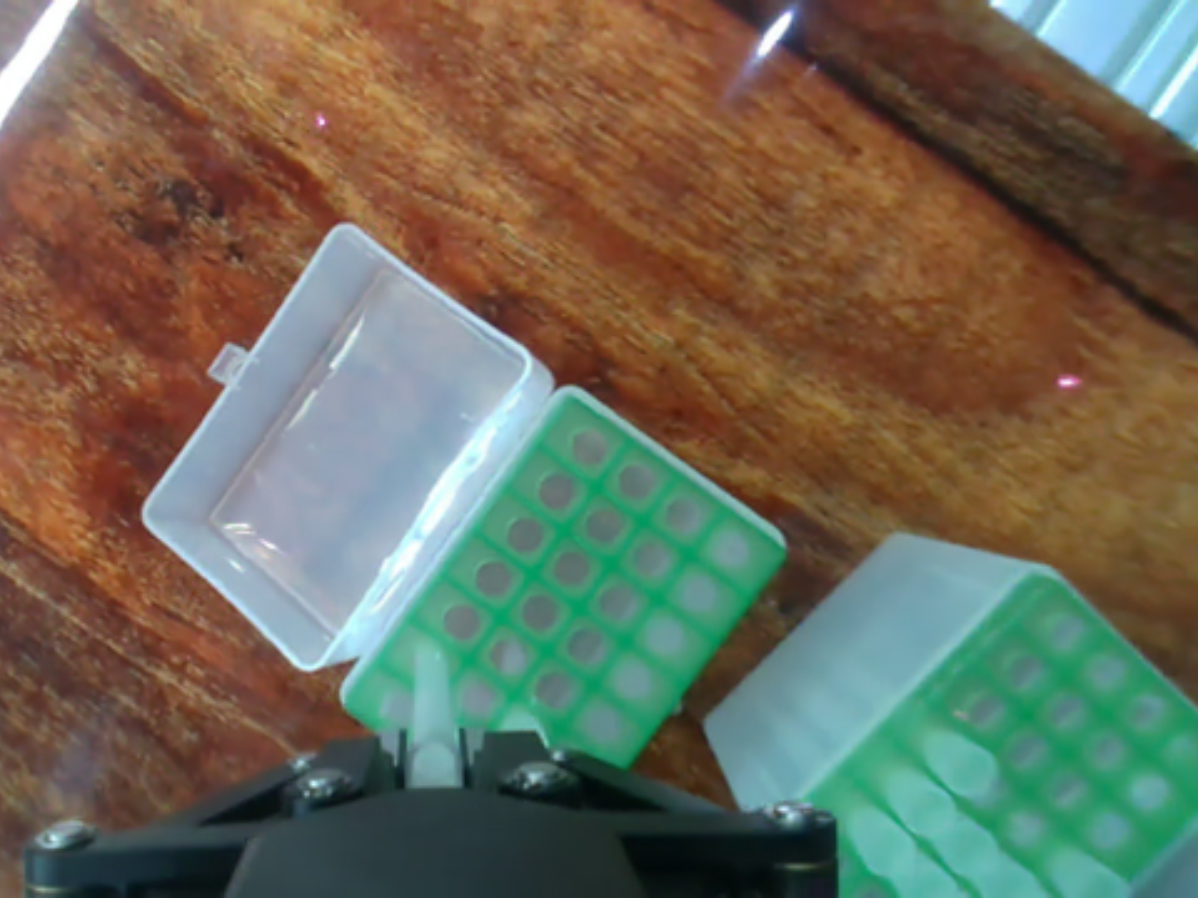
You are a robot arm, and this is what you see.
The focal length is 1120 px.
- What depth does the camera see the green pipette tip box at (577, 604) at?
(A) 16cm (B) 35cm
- (B) 35cm
